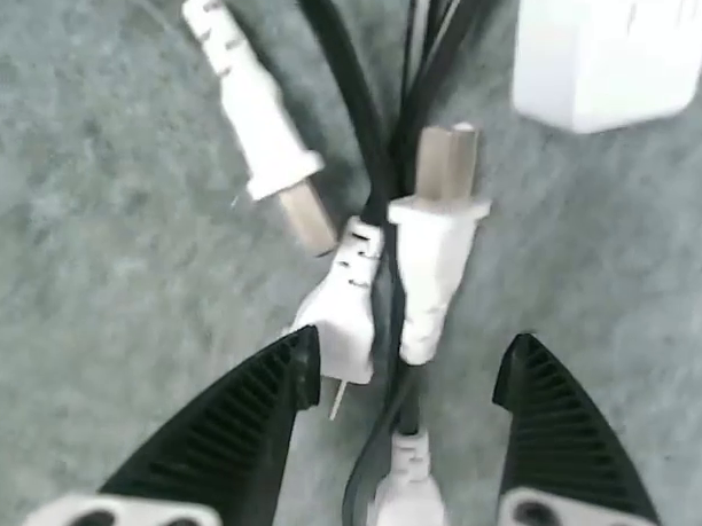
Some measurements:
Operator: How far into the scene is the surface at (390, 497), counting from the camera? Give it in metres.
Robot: About 0.146 m.
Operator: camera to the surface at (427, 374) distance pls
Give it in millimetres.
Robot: About 144 mm.
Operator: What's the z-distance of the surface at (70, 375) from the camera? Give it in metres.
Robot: About 0.137 m.
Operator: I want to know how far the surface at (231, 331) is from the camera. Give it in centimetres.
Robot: About 13.5 cm.
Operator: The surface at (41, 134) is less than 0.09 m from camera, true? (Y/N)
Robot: N.
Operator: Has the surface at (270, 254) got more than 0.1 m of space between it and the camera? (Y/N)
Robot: Y.
